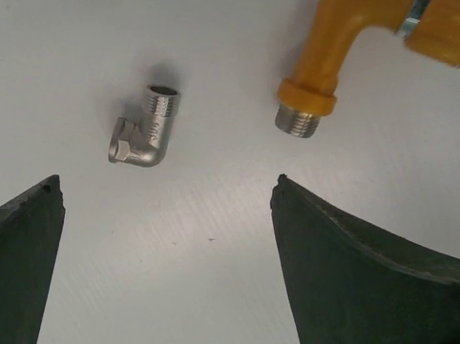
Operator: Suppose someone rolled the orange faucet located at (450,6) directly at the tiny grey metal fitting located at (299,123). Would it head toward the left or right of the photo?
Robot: left
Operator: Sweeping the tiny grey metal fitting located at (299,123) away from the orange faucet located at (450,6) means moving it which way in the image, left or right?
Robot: left
